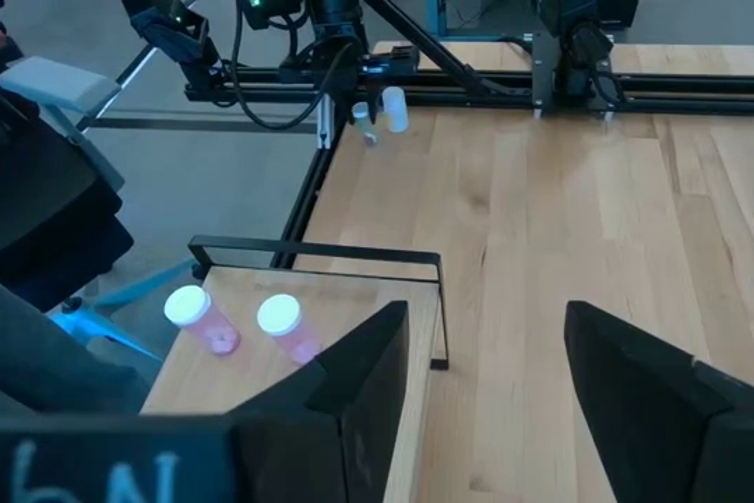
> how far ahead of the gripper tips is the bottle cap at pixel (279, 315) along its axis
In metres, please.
0.154 metres
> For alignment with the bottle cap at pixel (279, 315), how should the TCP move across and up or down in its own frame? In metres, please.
left by 0.113 metres, down by 0.084 metres
